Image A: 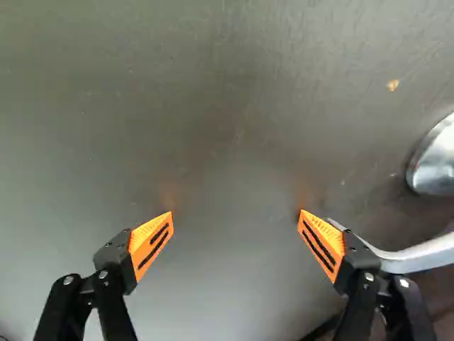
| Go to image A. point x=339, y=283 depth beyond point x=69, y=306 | 1.2 inches |
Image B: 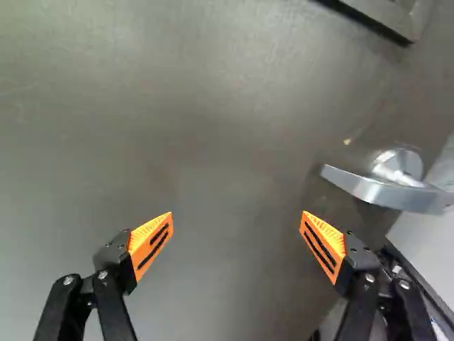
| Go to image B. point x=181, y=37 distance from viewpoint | 6.0 inches |
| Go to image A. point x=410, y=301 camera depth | 3.4 inches |
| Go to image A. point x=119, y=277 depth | 4.1 inches |
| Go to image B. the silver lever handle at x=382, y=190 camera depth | 6.5 inches |
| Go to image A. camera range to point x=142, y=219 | 6.3 inches |
